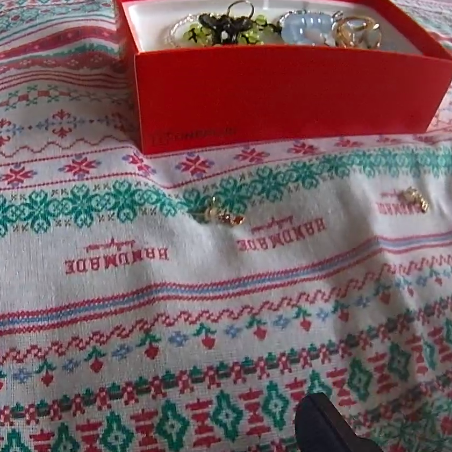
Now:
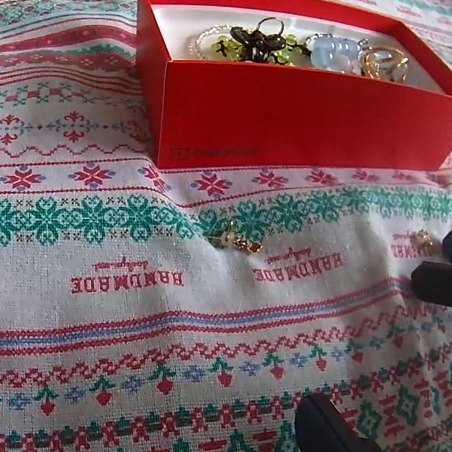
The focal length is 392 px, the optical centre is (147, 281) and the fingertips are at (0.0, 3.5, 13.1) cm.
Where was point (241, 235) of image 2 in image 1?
[224, 209]
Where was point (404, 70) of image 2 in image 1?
[378, 36]
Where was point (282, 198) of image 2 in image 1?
[262, 171]
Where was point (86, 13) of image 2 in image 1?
[69, 16]
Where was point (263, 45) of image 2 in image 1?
[230, 28]
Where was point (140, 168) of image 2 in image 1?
[124, 156]
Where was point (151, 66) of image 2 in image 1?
[127, 60]
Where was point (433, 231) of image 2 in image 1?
[424, 188]
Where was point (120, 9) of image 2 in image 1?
[101, 8]
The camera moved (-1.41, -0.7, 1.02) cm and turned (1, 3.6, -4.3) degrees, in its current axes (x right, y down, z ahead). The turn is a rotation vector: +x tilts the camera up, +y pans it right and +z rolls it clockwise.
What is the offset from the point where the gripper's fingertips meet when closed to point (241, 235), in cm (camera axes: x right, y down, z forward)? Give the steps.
In image 1: (224, 209)
Lens distortion: small
Corrected for the turn = (224, 209) rotated by (-1, -3.6, 4.3) degrees = (203, 222)
Parallax in x = 203 - 241 = -38 px
Pixels from centre = 203 - 147 = 56 px
Depth = (focal length × move right - pixels from centre × move ahead) / parallax = (392 × (-1.41) - 56 × 1.02) / (-38) = (-552.72 - 57.12) / (-38) = -609.84 / (-38) = 16.0 cm
Right of the camera = (x - centre x) × depth / focal length = (241 - 147) × 16.0 / 392 = 3.8 cm
Down from the camera = (y - centre y) × depth / focal length = (235 - 281) × 16.0 / 392 = -1.9 cm
From the fingertips = (right, down, depth) - fingertips = (3.8, -1.9, 16.0) - (0.0, 3.5, 13.1) = (3.8, -5.4, 2.9) cm
Would closing now pinch that exact spot? no
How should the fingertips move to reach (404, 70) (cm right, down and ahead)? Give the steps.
In image 1: (378, 36)
Lens distortion: noticeable, but triangulation still works here
Corrected for the turn = (378, 36) rotated by (-1, -3.6, 4.3) degrees = (360, 70)
Parallax in x = 360 - 404 = -44 px
Pixels from centre = 360 - 147 = 213 px
Depth = (focal length × move right - pixels from centre × move ahead) / parallax = (392 × (-1.41) - 213 × 1.02) / (-44) = (-552.72 - 217.26) / (-44) = -769.98 / (-44) = 17.5 cm
Right of the camera ≈ 15.8 cm
Down from the camera ≈ -12.9 cm
From the fingertips = (right, down, depth) - fingertips = (15.8, -12.9, 17.5) - (0.0, 3.5, 13.1) = (15.8, -16.4, 4.4) cm
Would closing now pinch that exact spot? no
